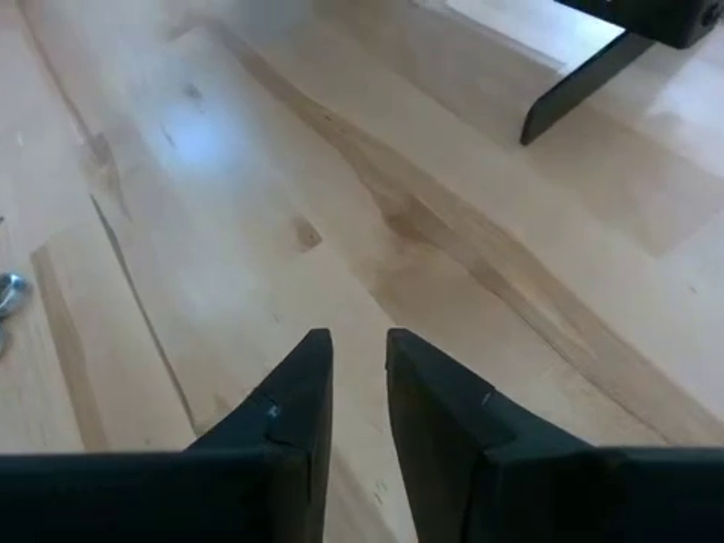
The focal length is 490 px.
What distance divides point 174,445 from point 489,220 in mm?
154

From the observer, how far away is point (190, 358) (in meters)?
0.203

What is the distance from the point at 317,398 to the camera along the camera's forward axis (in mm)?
73

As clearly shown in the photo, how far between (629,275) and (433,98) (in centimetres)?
12.8

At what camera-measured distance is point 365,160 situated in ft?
0.783

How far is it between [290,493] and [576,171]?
199 mm

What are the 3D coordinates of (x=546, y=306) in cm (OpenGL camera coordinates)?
(6.7, -1.3, -18.2)

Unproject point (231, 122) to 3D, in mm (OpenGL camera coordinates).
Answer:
(-75, 85, -277)

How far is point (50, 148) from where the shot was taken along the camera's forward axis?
0.305 meters

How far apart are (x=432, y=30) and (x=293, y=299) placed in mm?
179

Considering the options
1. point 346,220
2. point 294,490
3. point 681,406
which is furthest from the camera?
point 346,220

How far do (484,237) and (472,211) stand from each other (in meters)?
0.014

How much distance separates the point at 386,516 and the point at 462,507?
0.102m

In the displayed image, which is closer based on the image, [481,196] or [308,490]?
[308,490]

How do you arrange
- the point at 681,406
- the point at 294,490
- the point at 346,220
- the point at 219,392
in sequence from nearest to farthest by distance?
the point at 294,490 < the point at 681,406 < the point at 219,392 < the point at 346,220

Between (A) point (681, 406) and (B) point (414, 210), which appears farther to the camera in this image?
(B) point (414, 210)

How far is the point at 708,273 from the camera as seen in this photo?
176 mm

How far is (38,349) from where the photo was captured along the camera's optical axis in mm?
223

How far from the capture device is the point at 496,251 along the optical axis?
19.8cm

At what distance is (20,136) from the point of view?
0.321m

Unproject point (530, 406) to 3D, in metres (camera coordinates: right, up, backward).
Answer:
(0.056, -0.045, -0.166)

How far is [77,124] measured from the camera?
312 millimetres

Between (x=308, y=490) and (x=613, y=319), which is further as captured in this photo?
(x=613, y=319)
